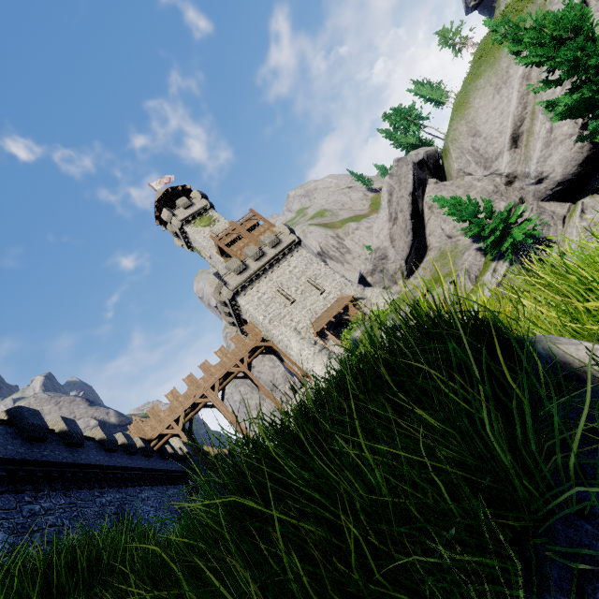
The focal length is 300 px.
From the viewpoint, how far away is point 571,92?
1017cm

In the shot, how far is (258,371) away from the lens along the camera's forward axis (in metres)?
61.8

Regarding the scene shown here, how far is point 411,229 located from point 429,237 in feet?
9.94

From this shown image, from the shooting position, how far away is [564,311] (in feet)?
8.35

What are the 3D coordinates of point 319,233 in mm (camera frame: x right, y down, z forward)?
(4342, -14238, 64625)

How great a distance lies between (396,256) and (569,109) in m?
26.7

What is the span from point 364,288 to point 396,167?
17429mm

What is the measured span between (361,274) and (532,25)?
3180cm

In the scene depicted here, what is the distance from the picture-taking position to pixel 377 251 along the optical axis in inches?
1521

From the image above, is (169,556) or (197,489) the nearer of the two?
(169,556)

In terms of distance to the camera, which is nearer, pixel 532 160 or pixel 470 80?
pixel 532 160

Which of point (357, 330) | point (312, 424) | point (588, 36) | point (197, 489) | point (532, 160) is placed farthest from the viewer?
point (532, 160)

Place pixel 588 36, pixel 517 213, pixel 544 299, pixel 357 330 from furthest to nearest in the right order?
1. pixel 517 213
2. pixel 357 330
3. pixel 588 36
4. pixel 544 299

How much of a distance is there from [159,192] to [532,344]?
51684 millimetres

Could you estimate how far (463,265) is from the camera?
104ft

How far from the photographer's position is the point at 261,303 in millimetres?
30812

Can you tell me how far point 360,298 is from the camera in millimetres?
30859

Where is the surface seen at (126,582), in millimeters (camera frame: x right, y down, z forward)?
(-1249, 2048, 2166)

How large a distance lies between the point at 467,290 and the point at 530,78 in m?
22.6

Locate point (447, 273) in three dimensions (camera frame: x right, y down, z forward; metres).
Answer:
(16.22, -2.81, 32.75)

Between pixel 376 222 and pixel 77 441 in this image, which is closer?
pixel 77 441

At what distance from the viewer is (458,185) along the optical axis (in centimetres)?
3562

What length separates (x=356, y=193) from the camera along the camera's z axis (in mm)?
71625
